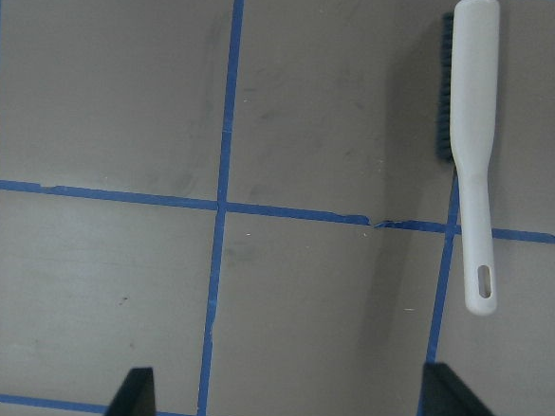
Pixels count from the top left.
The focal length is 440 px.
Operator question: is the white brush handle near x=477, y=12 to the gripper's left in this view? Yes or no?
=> no
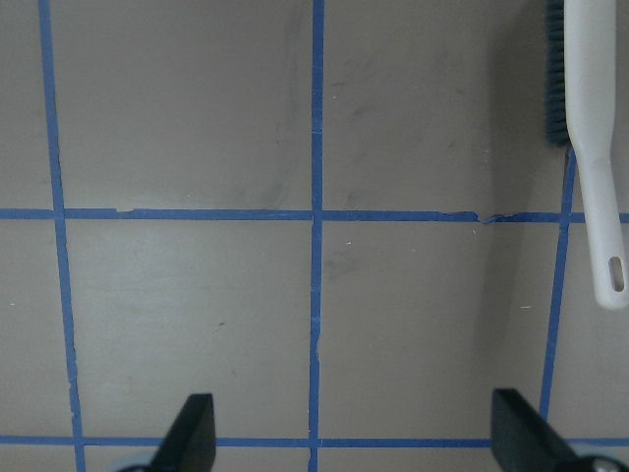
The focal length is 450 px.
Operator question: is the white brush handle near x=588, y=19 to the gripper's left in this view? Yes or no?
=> no
